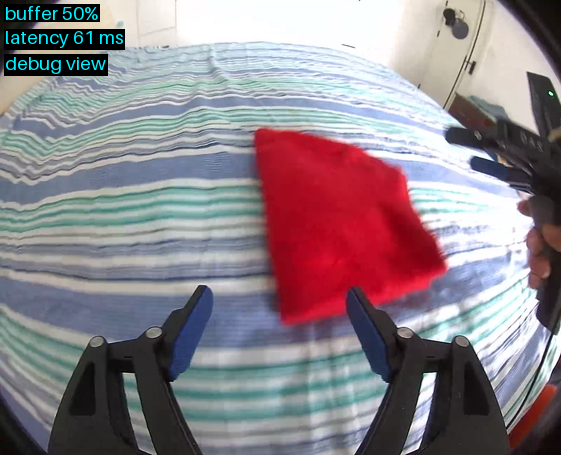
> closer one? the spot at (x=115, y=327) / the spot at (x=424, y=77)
spot at (x=115, y=327)
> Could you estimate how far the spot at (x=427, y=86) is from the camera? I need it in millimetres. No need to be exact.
2007
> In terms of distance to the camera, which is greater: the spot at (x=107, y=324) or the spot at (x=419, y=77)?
spot at (x=419, y=77)
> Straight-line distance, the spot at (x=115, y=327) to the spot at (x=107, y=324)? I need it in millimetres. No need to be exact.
12
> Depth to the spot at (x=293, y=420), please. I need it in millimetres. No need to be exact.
135
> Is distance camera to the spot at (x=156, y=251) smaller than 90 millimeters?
Nope.
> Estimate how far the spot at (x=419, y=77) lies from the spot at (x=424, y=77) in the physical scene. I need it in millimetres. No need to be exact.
77
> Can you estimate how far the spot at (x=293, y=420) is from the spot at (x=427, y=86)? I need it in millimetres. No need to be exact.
3565
